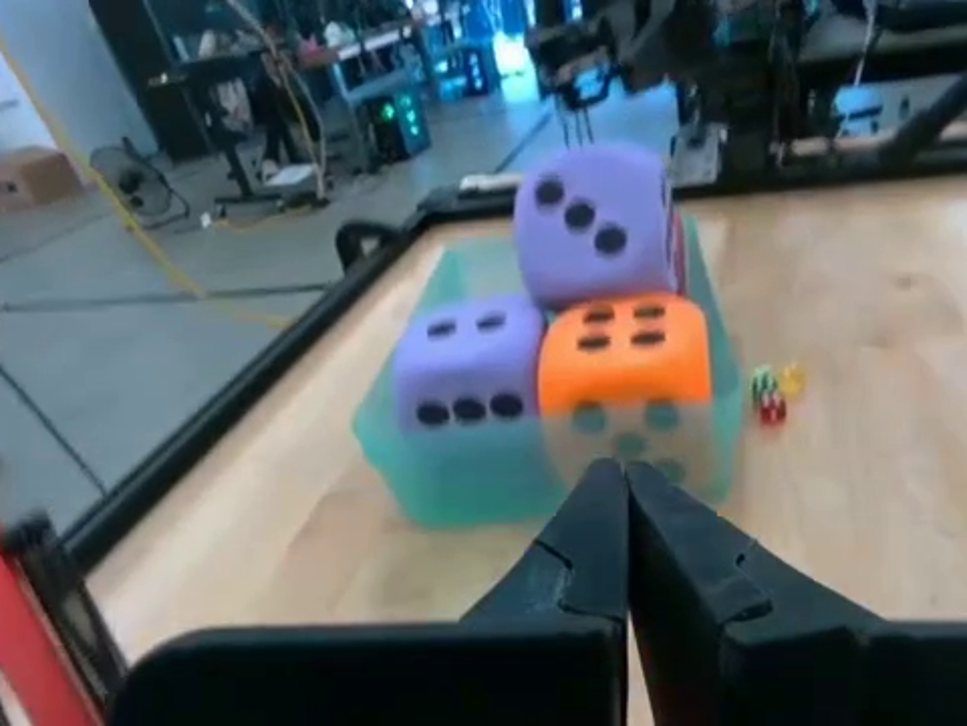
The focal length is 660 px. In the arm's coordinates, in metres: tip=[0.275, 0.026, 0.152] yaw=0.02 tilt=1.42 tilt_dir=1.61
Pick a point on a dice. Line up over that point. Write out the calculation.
Dice: at (625, 372)
Where the gripper would land: below the image
Offset right in the image: about 0.007 m
Offset up in the image: about 0.165 m
Image right, in the arm's axes = (cos(yaw), sin(yaw)) = (cos(0.02), sin(0.02)) = (1.000, 0.020)
Image up, in the arm's axes = (-sin(yaw), cos(yaw)) = (-0.020, 1.000)
Move = offset right * image right + offset up * image up = 0.007 * (1.000, 0.020) + 0.165 * (-0.020, 1.000) = (0.004, 0.165) m
New position = tip + move = (0.275, 0.026) + (0.004, 0.165) = (0.279, 0.191) m
Distance to move = sqrt(0.004^2 + 0.165^2) = 0.165 m
Lined up to begin with (within 0.02 m)? 0.165 >= 0.02, so no
